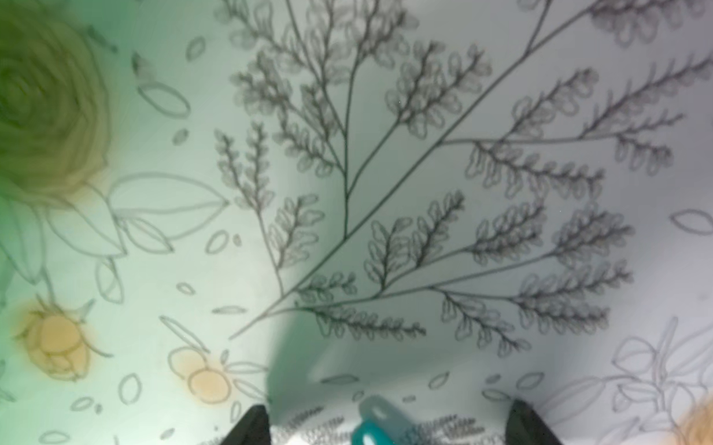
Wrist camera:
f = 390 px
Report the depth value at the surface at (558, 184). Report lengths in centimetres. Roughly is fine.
7 cm.

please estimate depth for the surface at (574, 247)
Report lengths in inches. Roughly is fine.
Roughly 3 in from the viewpoint.

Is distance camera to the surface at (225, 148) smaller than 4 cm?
no

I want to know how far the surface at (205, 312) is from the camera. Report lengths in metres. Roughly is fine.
Around 0.09 m.

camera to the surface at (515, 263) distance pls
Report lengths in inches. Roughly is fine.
Looks like 3 in.

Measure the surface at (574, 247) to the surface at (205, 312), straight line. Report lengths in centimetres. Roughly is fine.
~8 cm

